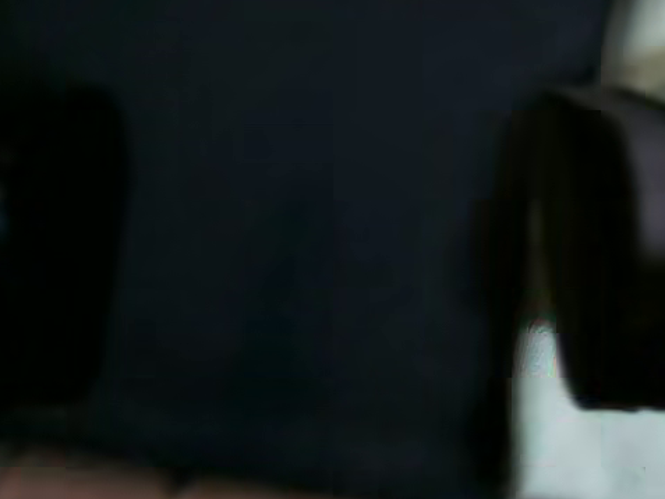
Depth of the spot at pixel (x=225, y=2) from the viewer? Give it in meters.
Approximately 0.195 m

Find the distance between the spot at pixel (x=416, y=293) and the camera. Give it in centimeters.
Approximately 20.5 cm

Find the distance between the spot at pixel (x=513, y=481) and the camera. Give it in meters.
Approximately 0.208 m

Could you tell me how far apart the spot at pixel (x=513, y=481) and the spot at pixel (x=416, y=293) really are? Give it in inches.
Approximately 2.2 in

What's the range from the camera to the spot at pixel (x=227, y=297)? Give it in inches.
Approximately 8.1 in

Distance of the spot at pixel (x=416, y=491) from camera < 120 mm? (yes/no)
No

